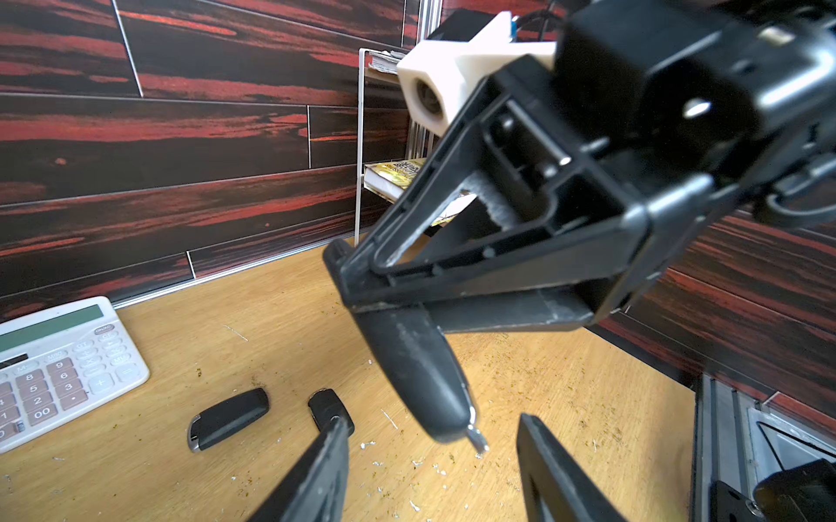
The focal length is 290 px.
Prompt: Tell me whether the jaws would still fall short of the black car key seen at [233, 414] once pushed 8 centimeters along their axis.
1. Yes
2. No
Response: 1

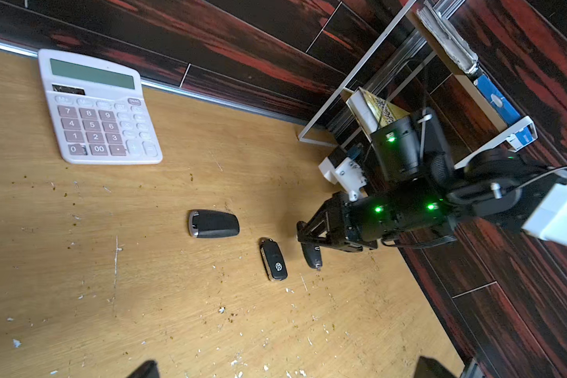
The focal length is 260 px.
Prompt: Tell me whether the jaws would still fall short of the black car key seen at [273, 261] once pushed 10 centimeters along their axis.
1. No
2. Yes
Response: 2

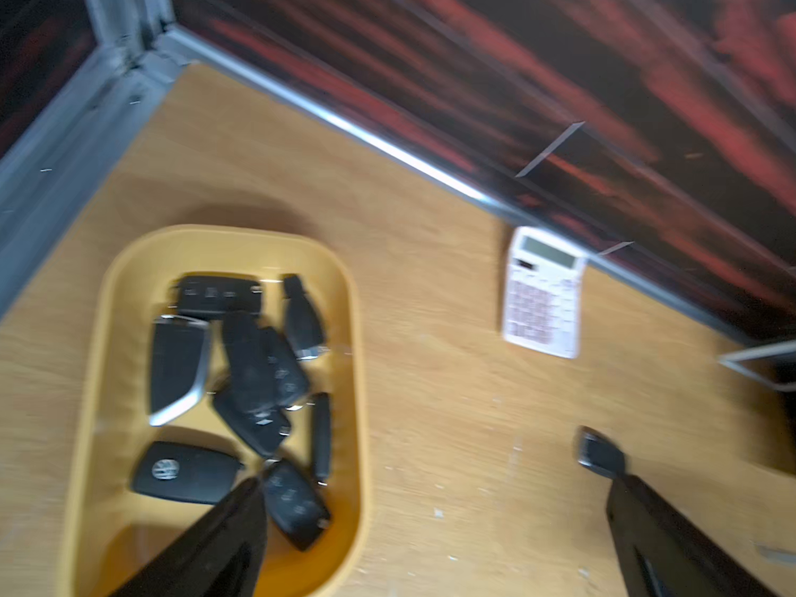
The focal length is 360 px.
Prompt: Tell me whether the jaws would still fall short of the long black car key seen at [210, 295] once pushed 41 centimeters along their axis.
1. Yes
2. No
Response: 2

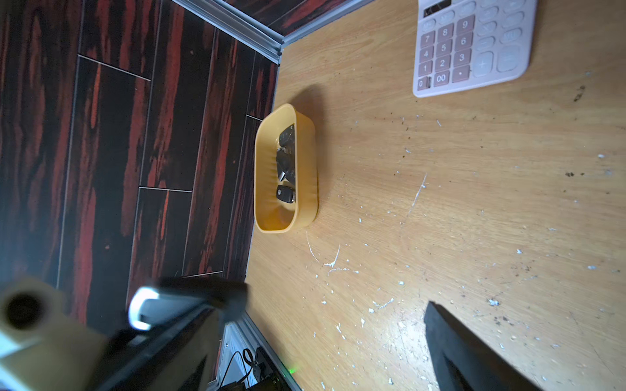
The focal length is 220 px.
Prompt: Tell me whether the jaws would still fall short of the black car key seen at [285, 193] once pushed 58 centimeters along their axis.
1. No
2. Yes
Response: 1

